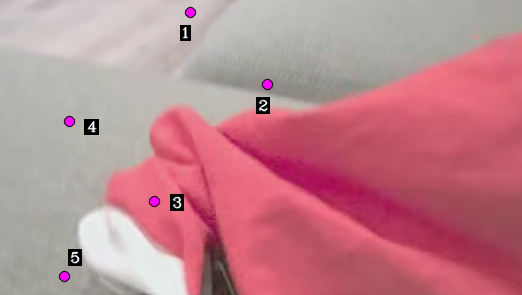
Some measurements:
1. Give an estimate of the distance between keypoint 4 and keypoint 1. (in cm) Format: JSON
{"estimate_cm": 148.1}
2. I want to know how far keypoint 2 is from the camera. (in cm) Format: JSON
{"estimate_cm": 47.4}
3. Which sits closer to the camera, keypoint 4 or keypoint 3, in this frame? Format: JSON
{"estimate": "keypoint 3"}
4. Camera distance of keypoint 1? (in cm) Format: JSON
{"estimate_cm": 166.3}
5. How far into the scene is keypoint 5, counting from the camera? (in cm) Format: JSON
{"estimate_cm": 15.7}
